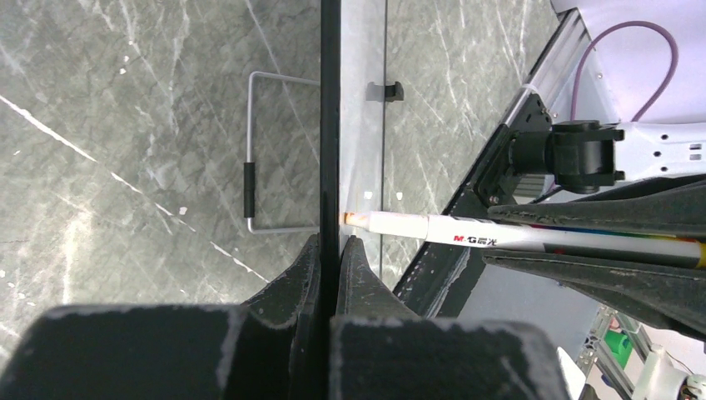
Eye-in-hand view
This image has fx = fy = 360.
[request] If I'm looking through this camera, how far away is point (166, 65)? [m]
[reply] 0.300 m
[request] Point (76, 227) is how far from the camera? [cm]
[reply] 27.8 cm
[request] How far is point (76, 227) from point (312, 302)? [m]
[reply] 0.286 m
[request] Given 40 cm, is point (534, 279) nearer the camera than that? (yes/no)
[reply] no
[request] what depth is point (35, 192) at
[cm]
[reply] 26.3 cm
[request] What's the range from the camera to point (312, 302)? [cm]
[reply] 8.1 cm
